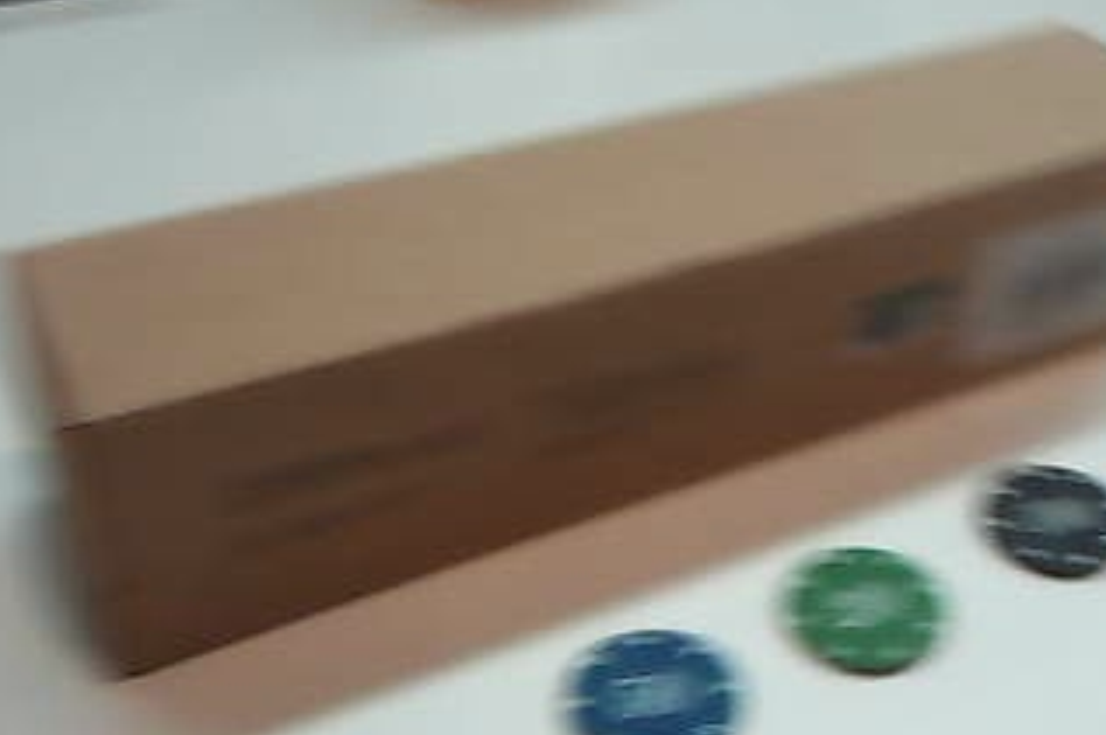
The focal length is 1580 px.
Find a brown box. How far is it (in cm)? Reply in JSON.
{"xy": [607, 323], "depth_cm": 34.5}
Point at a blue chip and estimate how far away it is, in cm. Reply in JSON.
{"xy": [656, 694], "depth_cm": 34.2}
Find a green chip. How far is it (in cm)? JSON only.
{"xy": [866, 603], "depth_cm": 36.8}
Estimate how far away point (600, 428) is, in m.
0.363
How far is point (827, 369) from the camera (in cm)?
39.2
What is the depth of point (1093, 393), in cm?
43.3
